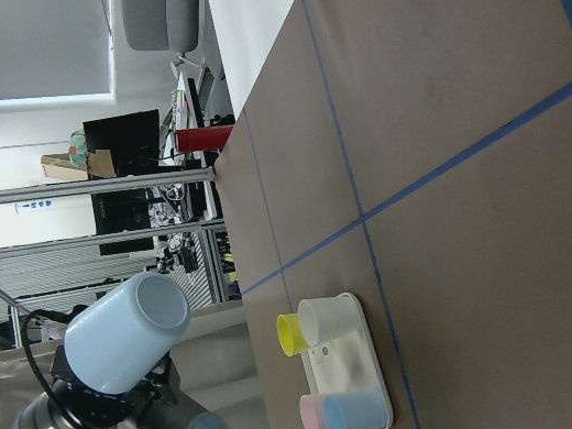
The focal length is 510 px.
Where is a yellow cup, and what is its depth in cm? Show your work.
Location: (289, 333)
Edge pixels: (283, 315), (297, 353)
Span in the image = sqrt((297 - 283)**2 + (353 - 315)**2) = 40 px
Physical span ~ 7.3 cm
Depth = focal length * physical span / span in the image = 510 * 7.3 / 40 = 93.1 cm
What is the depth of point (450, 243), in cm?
58.4
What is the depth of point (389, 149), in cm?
66.5
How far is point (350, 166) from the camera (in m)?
0.77
